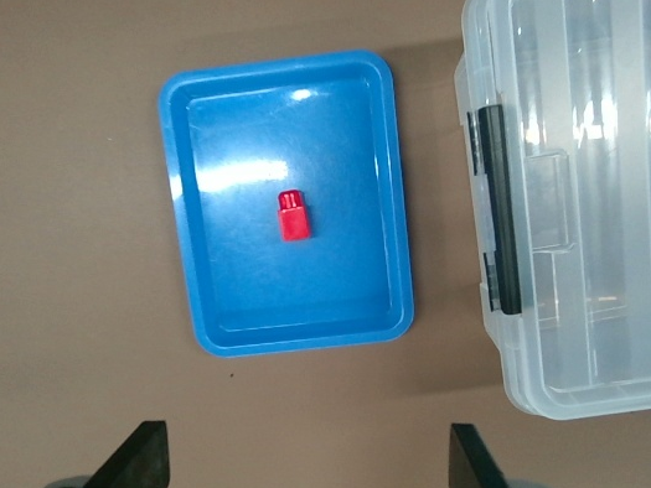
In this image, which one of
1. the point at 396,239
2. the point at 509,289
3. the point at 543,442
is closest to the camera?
the point at 509,289

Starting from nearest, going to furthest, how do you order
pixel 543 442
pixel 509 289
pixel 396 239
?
1. pixel 509 289
2. pixel 396 239
3. pixel 543 442

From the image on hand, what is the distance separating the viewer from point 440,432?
60.6 centimetres

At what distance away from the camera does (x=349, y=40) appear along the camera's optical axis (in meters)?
0.565

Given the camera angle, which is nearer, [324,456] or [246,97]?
[246,97]

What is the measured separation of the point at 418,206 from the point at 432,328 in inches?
6.05

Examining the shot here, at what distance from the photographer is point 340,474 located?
0.616 meters

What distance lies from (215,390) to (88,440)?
0.184m

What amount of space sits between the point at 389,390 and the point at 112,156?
44.7 cm

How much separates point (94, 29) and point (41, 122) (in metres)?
0.126

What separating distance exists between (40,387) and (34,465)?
11.1cm

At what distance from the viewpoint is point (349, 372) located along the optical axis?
23.71 inches

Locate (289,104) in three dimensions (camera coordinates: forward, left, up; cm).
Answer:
(57.3, 4.2, 16.3)

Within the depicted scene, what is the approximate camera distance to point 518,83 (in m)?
0.427

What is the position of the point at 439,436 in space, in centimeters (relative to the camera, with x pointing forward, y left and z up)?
(60.6, -14.8, -25.0)

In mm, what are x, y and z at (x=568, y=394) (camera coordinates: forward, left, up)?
(433, -227, -140)

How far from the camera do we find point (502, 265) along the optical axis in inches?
16.12

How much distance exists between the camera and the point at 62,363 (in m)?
0.614

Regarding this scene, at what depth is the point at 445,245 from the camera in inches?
22.96

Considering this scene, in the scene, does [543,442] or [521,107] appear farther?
[543,442]

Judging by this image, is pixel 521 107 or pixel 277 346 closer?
pixel 521 107

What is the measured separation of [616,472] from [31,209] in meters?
0.819

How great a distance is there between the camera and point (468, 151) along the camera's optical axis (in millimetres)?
569
